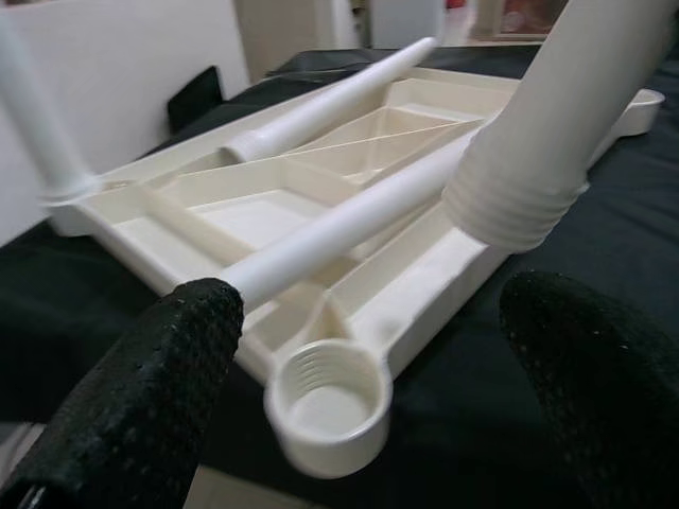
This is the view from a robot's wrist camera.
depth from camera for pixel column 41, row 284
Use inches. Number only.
13.9
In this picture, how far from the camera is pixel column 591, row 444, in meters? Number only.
0.070
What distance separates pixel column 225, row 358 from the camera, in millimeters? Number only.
91
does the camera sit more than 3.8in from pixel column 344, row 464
yes
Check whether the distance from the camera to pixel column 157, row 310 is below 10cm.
yes
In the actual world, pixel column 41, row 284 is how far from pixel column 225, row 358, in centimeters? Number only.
34.4
